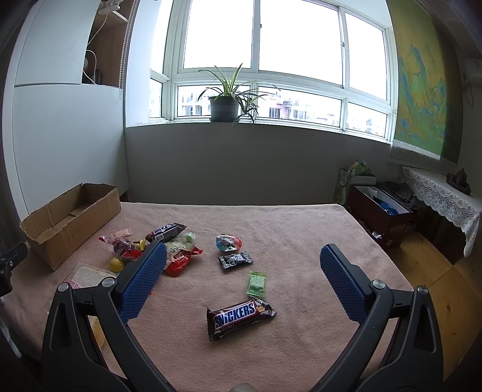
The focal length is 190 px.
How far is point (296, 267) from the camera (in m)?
0.27
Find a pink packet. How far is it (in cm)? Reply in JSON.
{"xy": [122, 232], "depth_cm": 30.9}
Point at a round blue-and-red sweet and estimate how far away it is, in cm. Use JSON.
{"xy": [228, 243], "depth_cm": 29.9}
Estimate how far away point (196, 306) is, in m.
0.19
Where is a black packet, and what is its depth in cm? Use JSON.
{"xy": [235, 259], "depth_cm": 27.2}
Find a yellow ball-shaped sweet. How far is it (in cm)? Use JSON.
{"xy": [116, 264], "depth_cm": 22.0}
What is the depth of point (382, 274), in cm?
22.0
